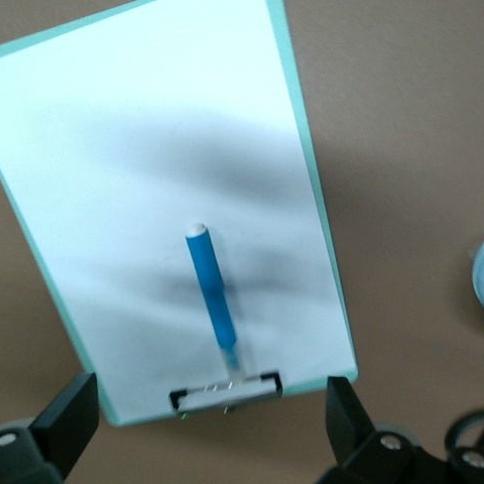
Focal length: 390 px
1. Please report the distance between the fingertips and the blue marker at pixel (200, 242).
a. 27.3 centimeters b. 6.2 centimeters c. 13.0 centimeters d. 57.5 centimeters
c
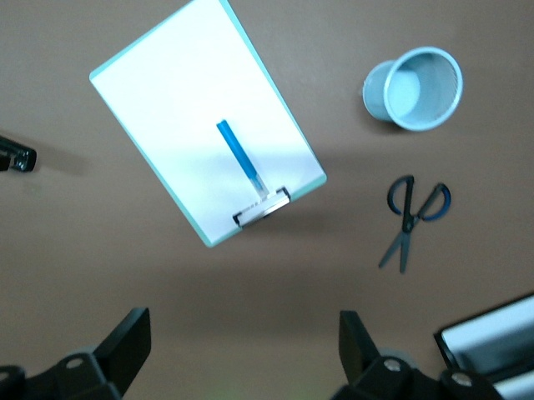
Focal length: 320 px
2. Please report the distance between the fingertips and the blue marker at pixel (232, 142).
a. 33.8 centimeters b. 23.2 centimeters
a
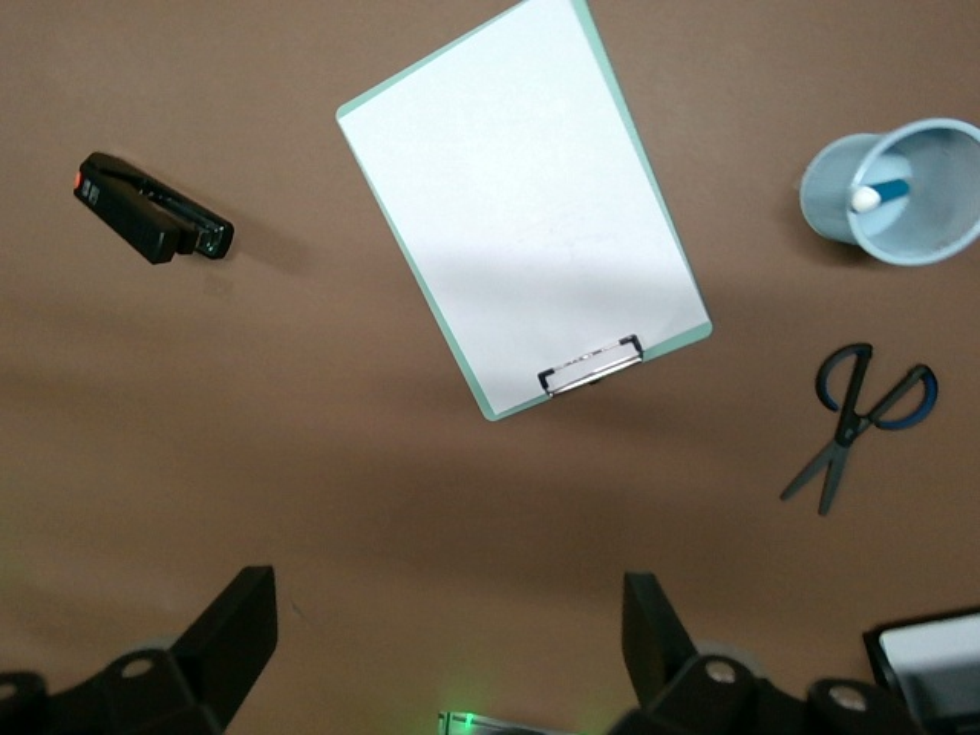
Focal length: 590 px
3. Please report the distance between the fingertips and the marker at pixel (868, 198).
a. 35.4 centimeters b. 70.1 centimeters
a
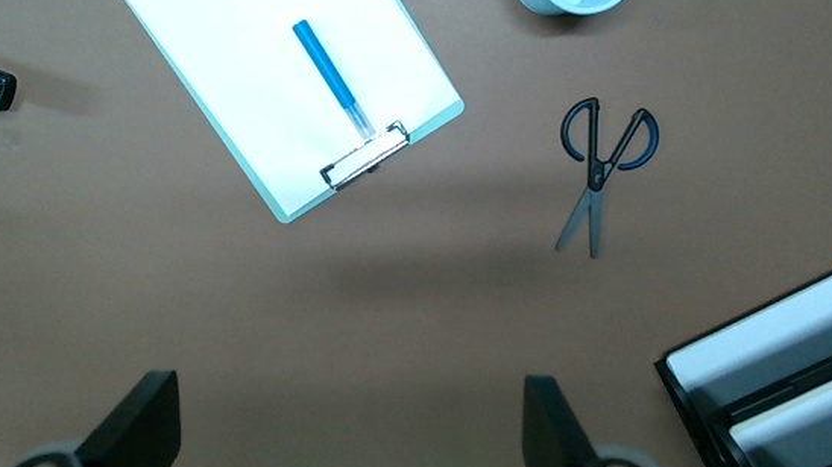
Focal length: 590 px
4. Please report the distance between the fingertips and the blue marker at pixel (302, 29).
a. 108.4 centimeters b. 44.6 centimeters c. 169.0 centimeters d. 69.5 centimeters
b
